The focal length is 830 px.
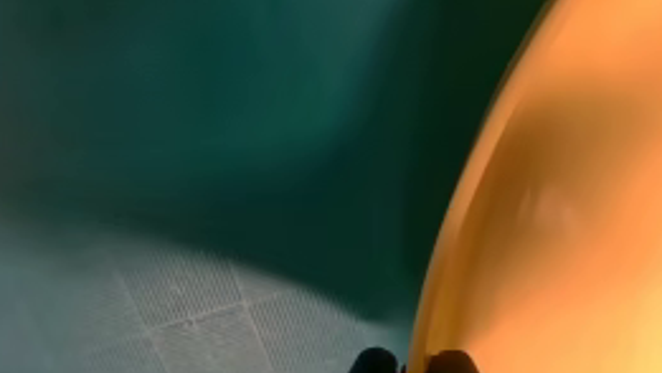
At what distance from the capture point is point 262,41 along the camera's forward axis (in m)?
0.088

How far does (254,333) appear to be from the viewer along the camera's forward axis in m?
0.105

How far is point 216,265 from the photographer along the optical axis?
100 millimetres

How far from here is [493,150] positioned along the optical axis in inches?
3.73

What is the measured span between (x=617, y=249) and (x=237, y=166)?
49 mm

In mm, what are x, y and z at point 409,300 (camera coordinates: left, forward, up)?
(-10, 104, -14)

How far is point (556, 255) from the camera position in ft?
0.335

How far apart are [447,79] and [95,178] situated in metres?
0.040

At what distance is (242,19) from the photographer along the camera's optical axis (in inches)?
3.40

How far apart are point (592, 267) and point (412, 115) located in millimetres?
32

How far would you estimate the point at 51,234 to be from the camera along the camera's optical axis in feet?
0.318

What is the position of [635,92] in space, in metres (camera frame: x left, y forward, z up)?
(-0.036, 0.093, 0.011)

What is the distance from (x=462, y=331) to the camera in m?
0.105

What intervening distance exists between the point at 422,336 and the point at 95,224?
41 millimetres

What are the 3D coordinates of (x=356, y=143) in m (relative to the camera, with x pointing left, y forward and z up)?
(-0.003, 0.094, 0.005)

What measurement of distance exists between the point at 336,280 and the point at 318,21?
0.032 metres

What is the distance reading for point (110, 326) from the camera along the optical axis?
0.103 m

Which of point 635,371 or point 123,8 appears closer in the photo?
point 123,8

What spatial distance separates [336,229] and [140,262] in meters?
0.023
